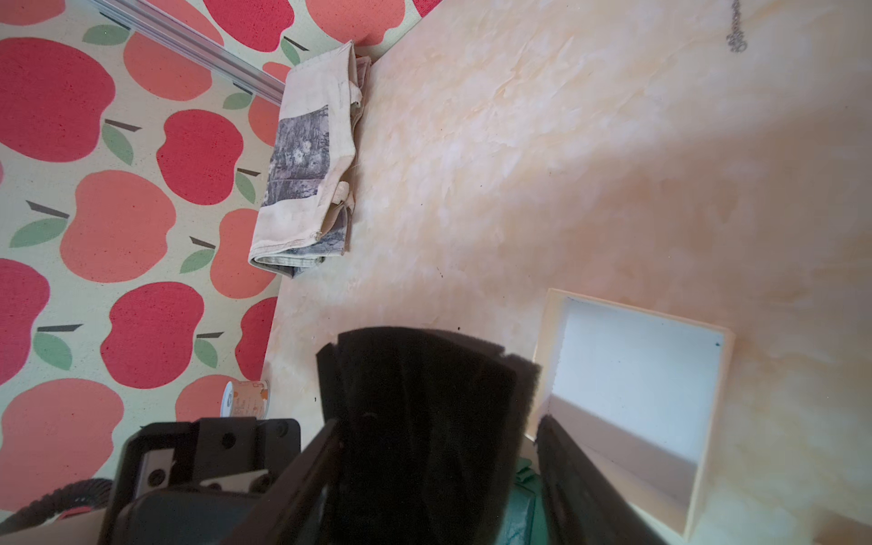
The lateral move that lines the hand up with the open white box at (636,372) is 0.113 metres to the right.
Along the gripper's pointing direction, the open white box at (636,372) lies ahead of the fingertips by 0.069 metres.
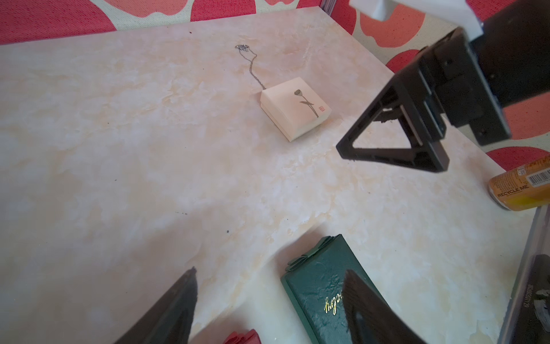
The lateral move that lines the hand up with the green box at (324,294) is 0.053 metres to the right.
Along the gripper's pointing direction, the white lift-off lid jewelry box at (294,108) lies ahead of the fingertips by 0.257 metres.
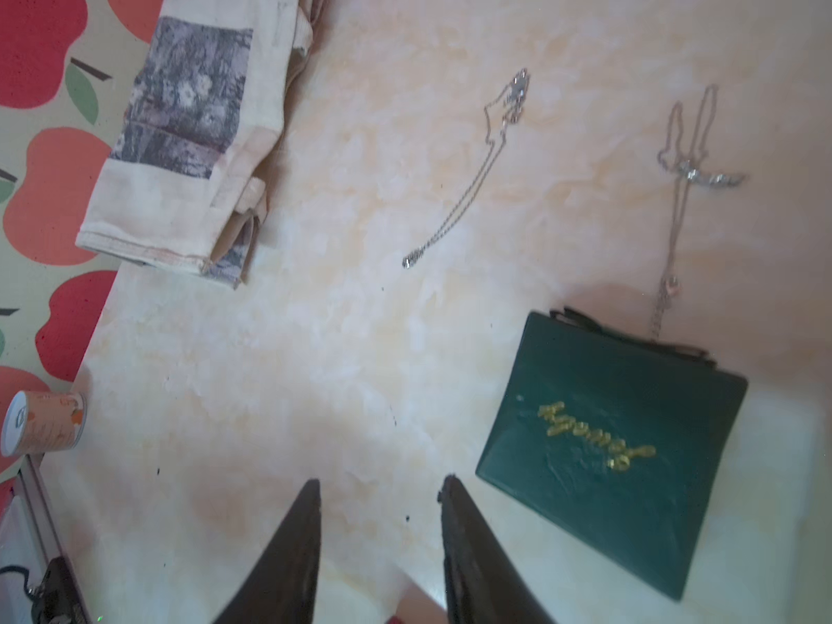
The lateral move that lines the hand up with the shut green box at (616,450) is 0.103 metres to the right.
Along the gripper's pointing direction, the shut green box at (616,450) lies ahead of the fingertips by 0.047 metres.
